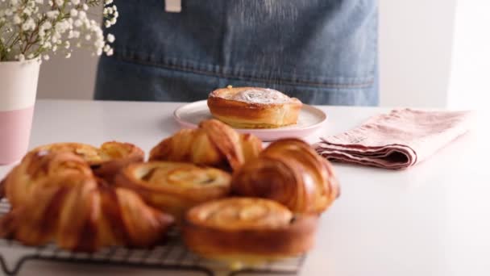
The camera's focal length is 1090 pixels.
Taking depth into account, what's the distance between the folded cloth napkin at pixel (396, 137) and the white ceramic plate at pixel (267, 134)? Answer: 0.15 m
From end to end, how long is the white ceramic plate at pixel (267, 134)? Answer: 0.19 m
Estimate depth: the raisin swirl bun at pixel (247, 230). Answer: 0.87 m
Give the true size of the raisin swirl bun at pixel (247, 230) along its longest axis. Answer: 0.10 m
